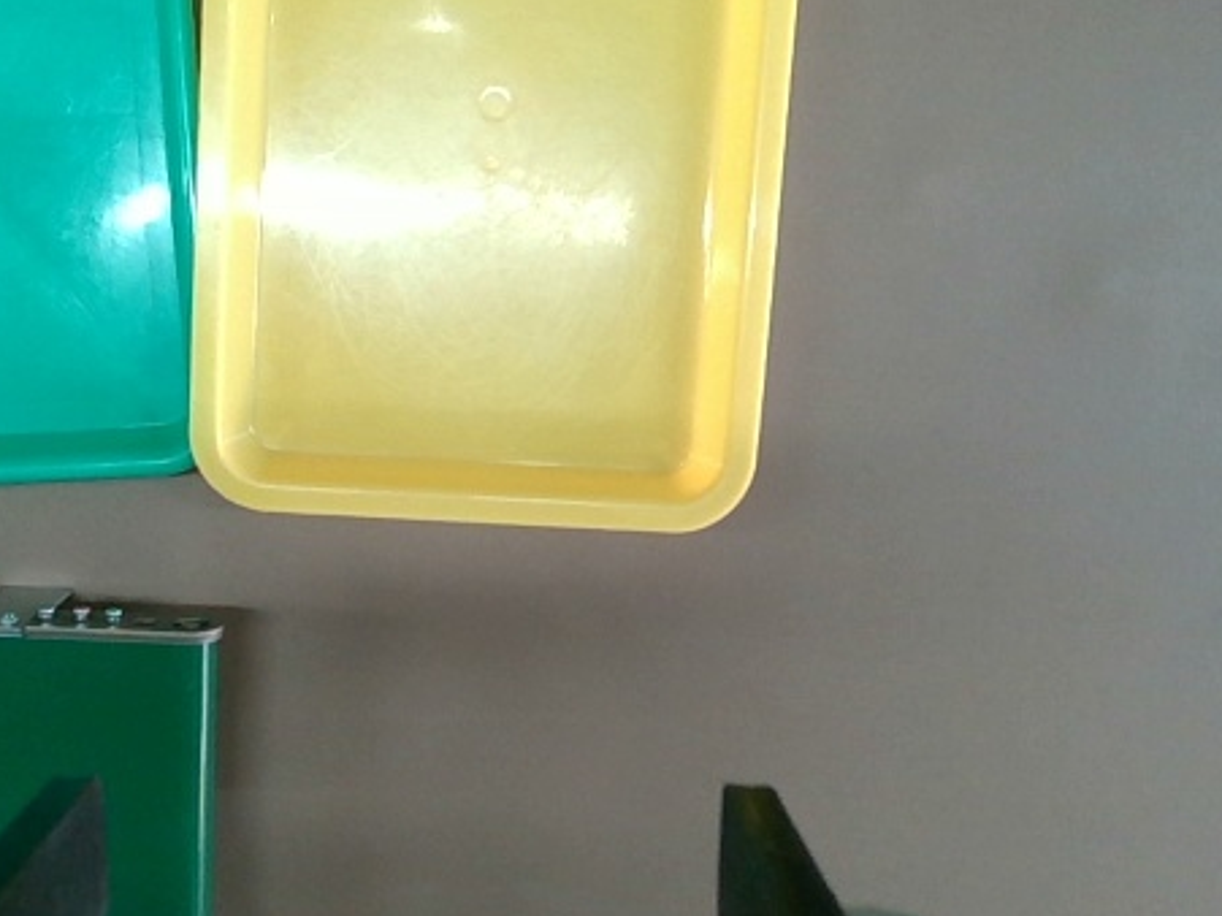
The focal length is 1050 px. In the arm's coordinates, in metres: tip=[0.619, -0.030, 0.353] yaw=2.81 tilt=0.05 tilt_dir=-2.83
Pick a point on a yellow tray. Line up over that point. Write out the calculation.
Yellow tray: pixel (499, 1)
Spot straight below the gripper: (432, 496)
Error right in the picture ≈ 0.035 m
Error up in the picture ≈ 0.231 m
Picture right, in the arm's axes = (cos(yaw), sin(yaw)) = (cos(2.81), sin(2.81)) = (-0.946, 0.326)
Picture up, in the arm's axes = (-sin(yaw), cos(yaw)) = (-0.326, -0.946)
Move = error right * picture right + error up * picture up = 0.035 * (-0.946, 0.326) + 0.231 * (-0.326, -0.946) = (-0.108, -0.207) m
New position = tip + move = (0.619, -0.030) + (-0.108, -0.207) = (0.511, -0.237) m
Length of the move = sqrt((-0.108)^2 + (-0.207)^2) = 0.233 m
Lined up before the move (within 0.02 m)? 0.233 >= 0.02, so no
